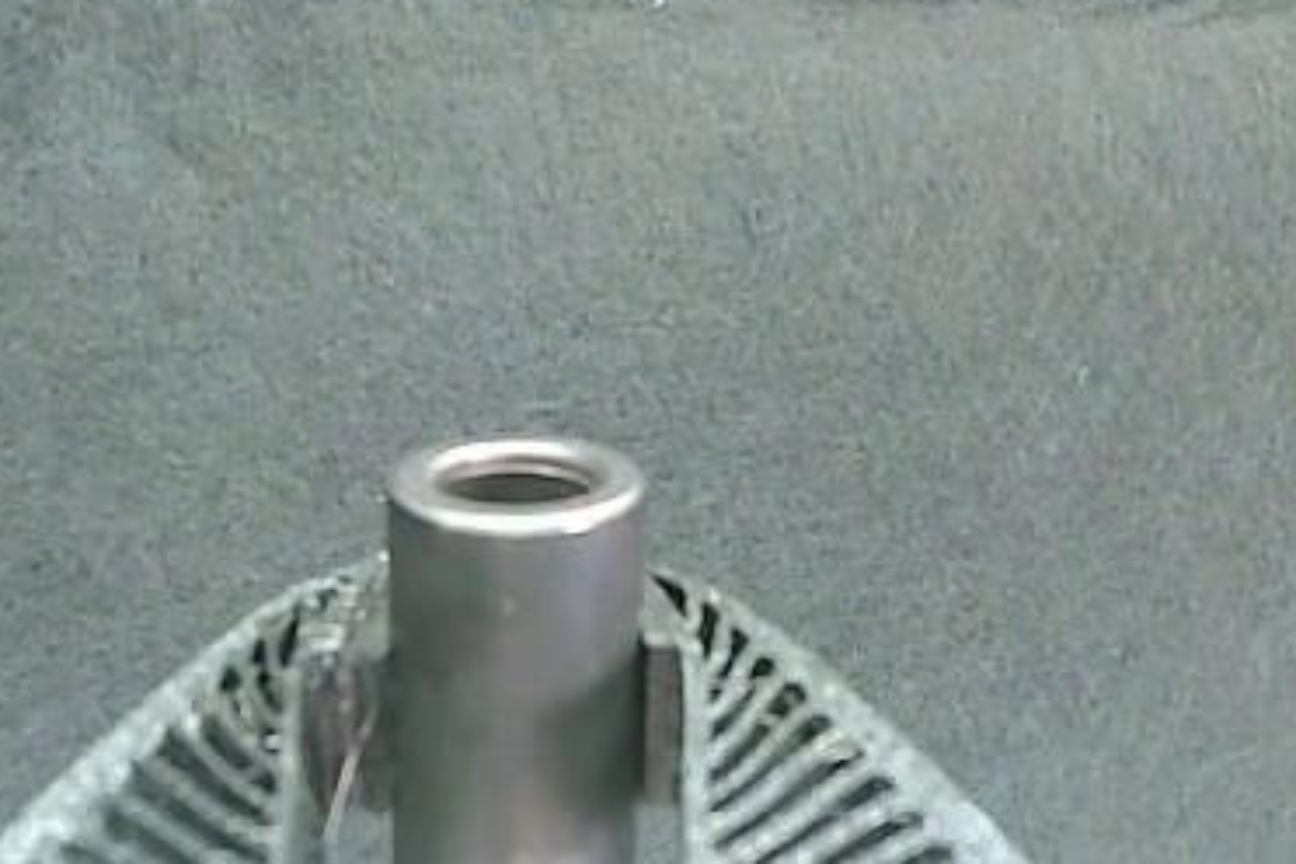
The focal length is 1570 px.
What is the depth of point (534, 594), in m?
0.115
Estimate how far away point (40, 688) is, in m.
0.184
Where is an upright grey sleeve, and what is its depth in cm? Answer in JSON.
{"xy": [506, 733], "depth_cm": 11.7}
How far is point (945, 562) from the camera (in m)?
0.246
